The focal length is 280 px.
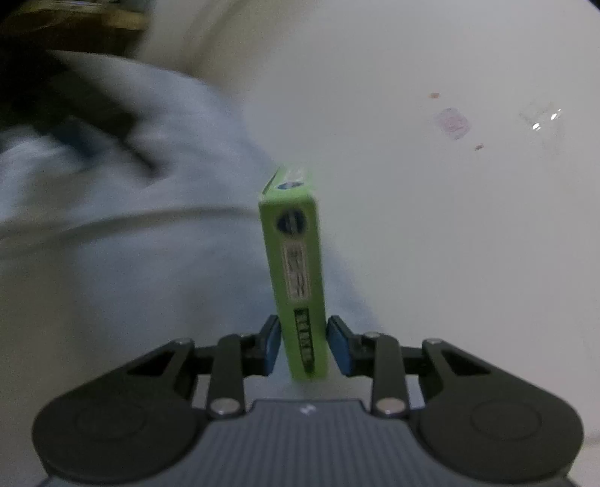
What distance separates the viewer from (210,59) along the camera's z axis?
0.474 metres

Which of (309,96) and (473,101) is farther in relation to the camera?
(309,96)

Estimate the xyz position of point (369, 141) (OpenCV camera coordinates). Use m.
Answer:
(0.078, -0.117, 0.296)

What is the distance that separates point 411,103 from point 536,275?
0.715ft

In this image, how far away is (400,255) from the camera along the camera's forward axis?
10.82 inches

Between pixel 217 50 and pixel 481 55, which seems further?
pixel 217 50

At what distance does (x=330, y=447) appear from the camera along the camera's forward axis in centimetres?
4.1

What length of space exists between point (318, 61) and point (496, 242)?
31.3cm

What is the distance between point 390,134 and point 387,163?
3.4cm

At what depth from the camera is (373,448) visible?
39mm

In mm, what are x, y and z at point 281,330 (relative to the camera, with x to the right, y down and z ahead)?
(-9, 40, 125)

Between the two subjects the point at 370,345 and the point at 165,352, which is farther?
the point at 370,345

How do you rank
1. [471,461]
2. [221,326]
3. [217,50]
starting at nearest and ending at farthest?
[471,461], [221,326], [217,50]

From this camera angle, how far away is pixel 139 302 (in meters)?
0.144

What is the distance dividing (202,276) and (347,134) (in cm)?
23.2

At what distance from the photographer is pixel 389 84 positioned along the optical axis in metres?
0.273

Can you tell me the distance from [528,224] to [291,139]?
302mm

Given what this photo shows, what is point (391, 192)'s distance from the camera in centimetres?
28.5

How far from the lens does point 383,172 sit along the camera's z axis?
0.290 metres

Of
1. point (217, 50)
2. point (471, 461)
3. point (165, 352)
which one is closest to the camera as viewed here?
point (471, 461)

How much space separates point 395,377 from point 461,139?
0.854 feet

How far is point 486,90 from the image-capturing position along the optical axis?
0.209 metres

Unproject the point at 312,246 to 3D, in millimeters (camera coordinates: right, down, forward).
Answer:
(5, 1, 107)
